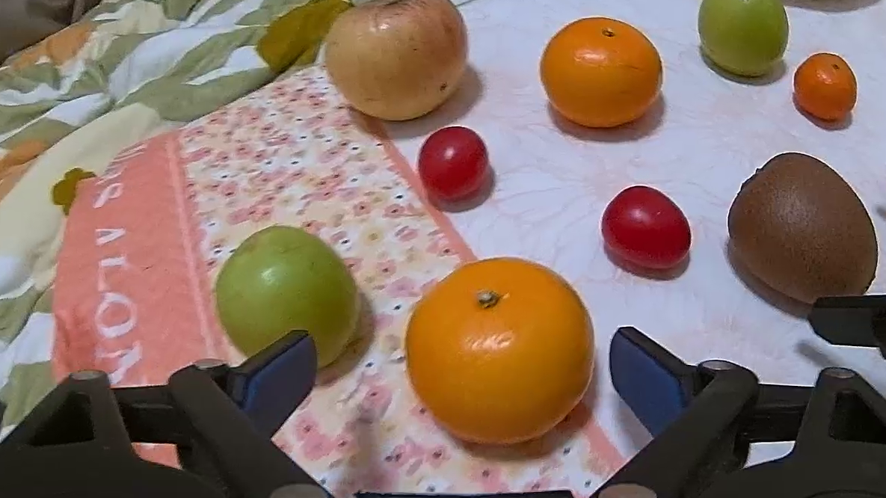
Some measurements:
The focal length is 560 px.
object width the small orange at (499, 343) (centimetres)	5.4
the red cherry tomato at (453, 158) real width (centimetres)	3.0
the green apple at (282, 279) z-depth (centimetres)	17.7
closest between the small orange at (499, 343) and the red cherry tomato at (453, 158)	small orange
